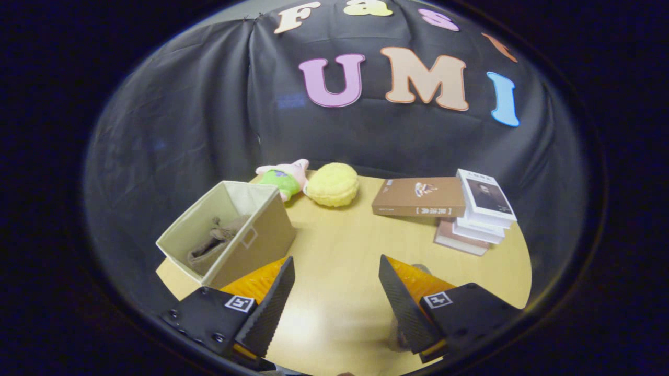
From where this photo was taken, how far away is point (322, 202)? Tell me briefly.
Estimated at 51.4 centimeters.
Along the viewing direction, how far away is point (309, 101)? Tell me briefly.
69.2 centimeters.
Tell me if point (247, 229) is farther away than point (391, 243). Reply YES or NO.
NO
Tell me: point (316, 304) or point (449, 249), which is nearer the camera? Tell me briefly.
Closer: point (316, 304)
